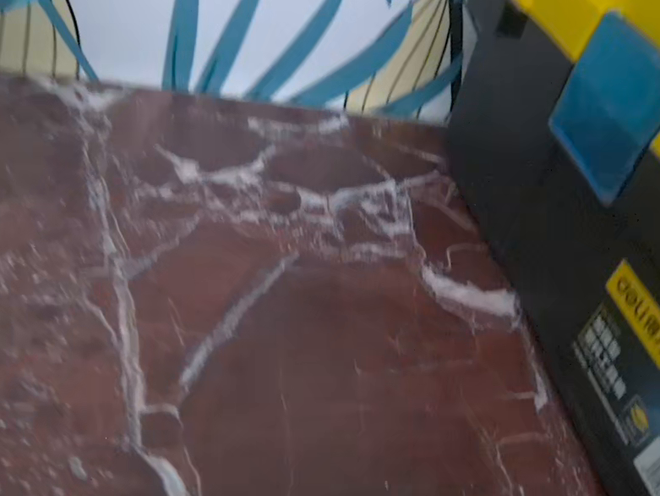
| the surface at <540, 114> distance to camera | 326 millimeters |
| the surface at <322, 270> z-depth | 340 millimeters |
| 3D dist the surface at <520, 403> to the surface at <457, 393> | 35 millimeters |
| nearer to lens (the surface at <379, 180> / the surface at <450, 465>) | The surface at <450, 465> |
